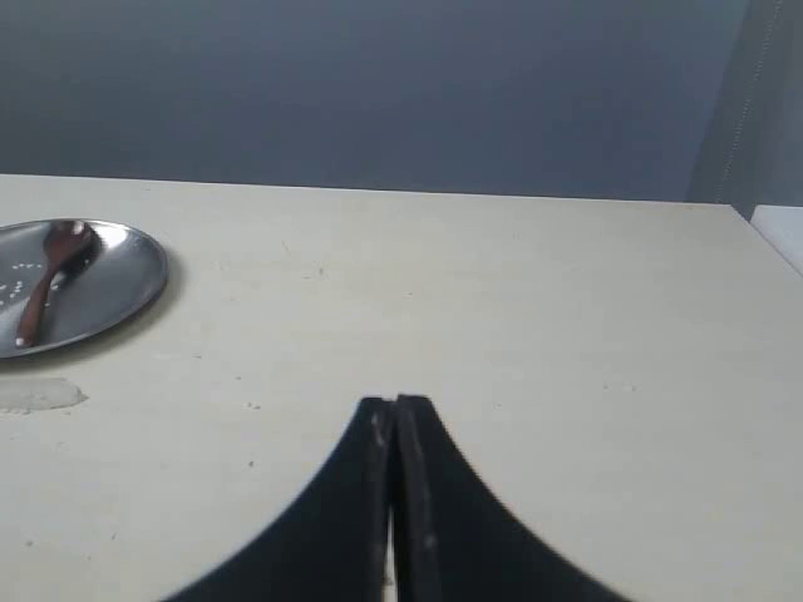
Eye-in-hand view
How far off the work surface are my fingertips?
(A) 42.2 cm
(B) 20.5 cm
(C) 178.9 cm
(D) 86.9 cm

B

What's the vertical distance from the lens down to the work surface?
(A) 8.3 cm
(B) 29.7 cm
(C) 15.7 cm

B

